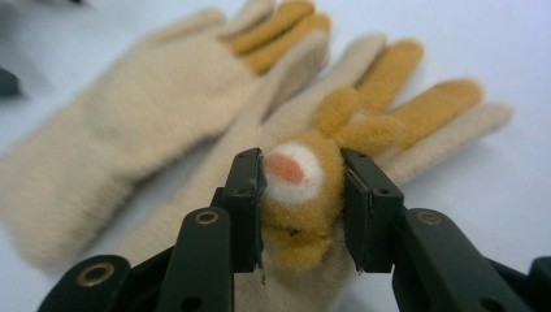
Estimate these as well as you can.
I'd like the distance from the camera to point [152, 211]. Give it in centimeters. Just the number.
Answer:
14.1
Need the closer of point [85, 172] and point [447, 268] to the camera.
Answer:
point [447, 268]
Depth-wise, which is further back, point [512, 254] or point [168, 59]?
Answer:
point [168, 59]
camera to point [247, 29] distance pls
Give it in centimeters. Just the number.
Answer:
19.6
What's the camera's distance to point [281, 20], in centimeters? Just the number.
Answer:
19.3
Please determine how far apart point [168, 59] and point [152, 211] are. Give it in centimeters. Just the number.
Answer:
9.6
